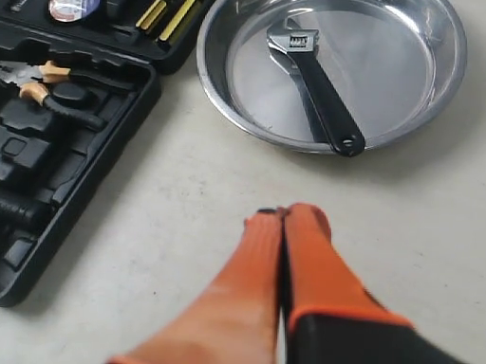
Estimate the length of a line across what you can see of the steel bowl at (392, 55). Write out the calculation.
Actual size ≈ 23.1 cm
Edge pixels: (196, 53), (465, 53)
Size in pixels = 465 - 196 = 269 px
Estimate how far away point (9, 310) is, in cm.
33.8
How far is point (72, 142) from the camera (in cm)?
40.5
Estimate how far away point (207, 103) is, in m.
0.433
